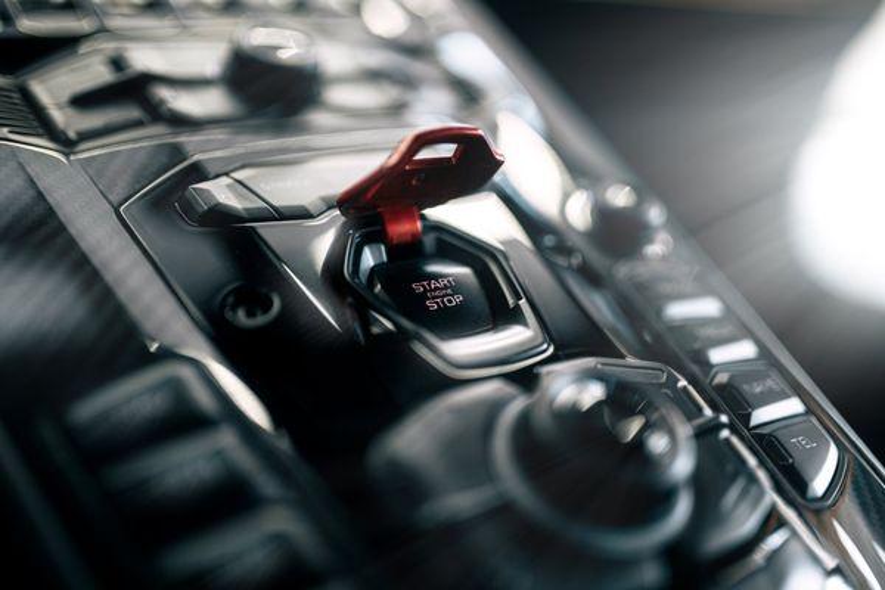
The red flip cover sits 0.298 m from the camera.
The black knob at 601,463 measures 0.048 m across.
